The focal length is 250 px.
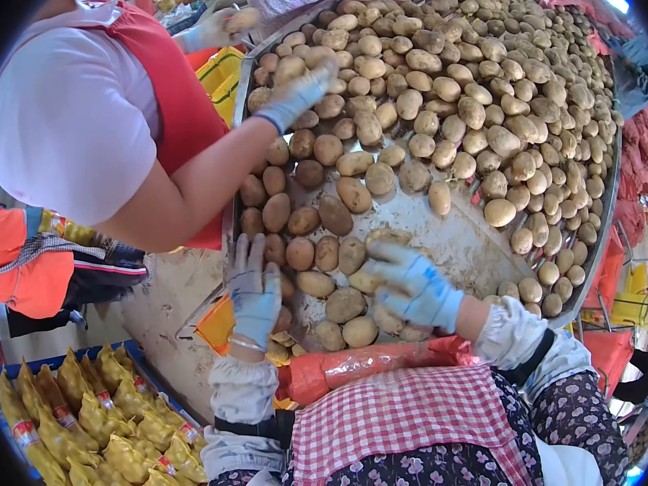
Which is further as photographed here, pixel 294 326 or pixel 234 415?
pixel 294 326

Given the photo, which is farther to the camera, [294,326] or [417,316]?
[294,326]

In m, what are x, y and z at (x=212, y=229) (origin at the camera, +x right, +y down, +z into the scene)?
(-0.248, -0.032, 0.513)

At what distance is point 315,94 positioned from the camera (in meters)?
0.33

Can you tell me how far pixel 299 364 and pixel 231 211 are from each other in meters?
0.30

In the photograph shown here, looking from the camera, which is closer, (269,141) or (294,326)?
(269,141)

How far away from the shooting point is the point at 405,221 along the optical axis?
447mm

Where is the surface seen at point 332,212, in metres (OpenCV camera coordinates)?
(0.015, -0.051, 0.416)

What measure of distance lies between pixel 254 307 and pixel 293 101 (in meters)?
0.30

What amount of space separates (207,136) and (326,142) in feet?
0.70

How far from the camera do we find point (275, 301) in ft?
1.15

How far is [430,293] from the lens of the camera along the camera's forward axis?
29.1cm

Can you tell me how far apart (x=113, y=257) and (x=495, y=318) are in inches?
63.07

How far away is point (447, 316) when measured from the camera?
0.935ft

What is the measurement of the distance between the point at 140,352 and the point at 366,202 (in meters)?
1.69

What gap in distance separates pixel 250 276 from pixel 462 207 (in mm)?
406

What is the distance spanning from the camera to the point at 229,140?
0.927 feet

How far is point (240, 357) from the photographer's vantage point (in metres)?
0.31

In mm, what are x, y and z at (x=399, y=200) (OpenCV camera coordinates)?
(142, -82, 451)

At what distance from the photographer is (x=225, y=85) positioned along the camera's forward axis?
0.58m

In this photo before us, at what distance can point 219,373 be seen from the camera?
0.983ft
